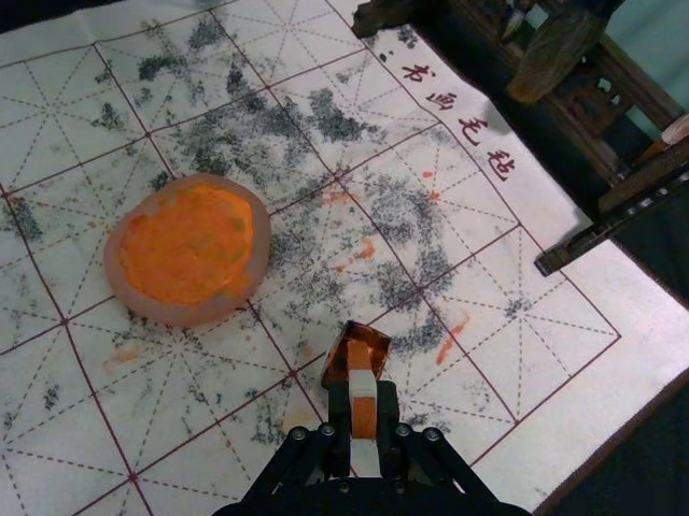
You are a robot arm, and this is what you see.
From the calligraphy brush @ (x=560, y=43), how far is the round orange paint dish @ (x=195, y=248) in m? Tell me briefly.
Around 0.245 m.

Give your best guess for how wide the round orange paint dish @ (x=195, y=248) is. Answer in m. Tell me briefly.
Just about 0.103 m.

